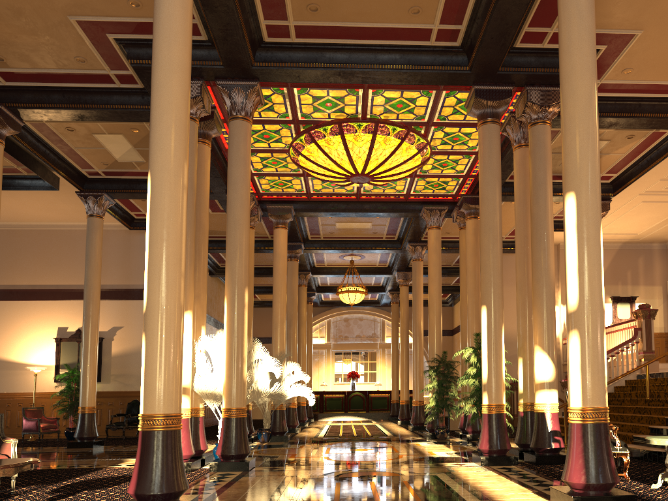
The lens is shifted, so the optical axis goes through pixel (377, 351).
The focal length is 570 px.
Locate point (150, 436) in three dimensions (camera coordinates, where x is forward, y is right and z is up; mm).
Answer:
(4943, -1979, -737)

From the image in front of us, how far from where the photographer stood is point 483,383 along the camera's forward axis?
28.6ft

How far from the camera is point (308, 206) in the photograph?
14792 mm

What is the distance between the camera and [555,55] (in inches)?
336

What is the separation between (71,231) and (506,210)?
1268 centimetres

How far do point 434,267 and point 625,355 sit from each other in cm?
567

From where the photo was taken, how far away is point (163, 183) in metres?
5.13

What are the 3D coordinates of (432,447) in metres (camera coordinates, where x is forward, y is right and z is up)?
(11.73, 1.15, -1.98)

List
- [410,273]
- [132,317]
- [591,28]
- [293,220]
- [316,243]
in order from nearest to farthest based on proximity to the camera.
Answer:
[591,28]
[293,220]
[132,317]
[316,243]
[410,273]

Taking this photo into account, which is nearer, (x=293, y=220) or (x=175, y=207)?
(x=175, y=207)

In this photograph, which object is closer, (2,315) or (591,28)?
(591,28)

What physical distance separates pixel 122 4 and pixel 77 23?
865mm

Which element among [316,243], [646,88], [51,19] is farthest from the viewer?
[316,243]

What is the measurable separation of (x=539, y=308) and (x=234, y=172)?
5.16 m

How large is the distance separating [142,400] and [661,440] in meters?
5.32

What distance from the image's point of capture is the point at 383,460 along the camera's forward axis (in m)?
9.32

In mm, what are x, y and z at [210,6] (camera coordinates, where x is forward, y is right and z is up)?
(7018, -2143, 4274)

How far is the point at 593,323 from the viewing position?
5254mm

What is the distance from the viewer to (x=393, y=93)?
963 centimetres

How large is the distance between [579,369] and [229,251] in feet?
18.2

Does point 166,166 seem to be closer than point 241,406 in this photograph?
Yes

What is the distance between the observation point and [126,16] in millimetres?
7639

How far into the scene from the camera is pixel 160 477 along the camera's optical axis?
4885mm
